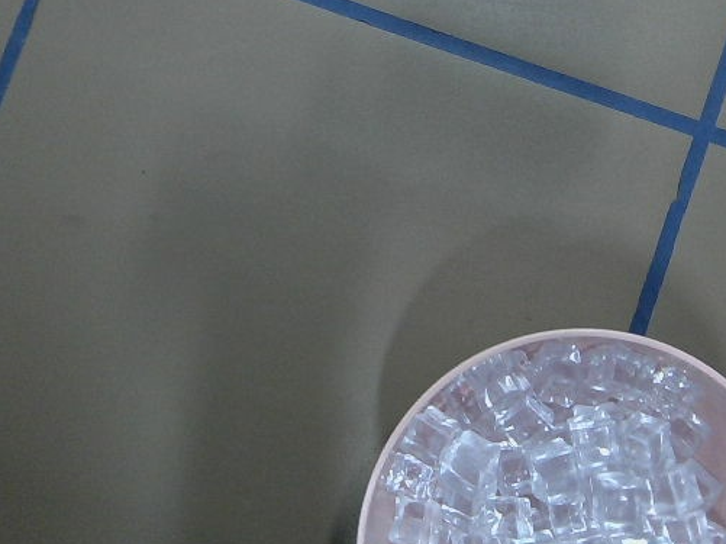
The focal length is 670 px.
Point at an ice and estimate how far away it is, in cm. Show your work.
Pixel: (416, 522)
Endpoints: (392, 521), (438, 528)
Size in the image = sqrt((438 - 392)^2 + (528 - 521)^2) = 47 px
Physical size ≈ 2.4 cm
Distance from the camera = focal length * physical size / size in the image = 670 * 2.4 / 47 = 34.2 cm
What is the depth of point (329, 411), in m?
0.390
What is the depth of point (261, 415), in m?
0.390
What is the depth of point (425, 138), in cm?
39.7
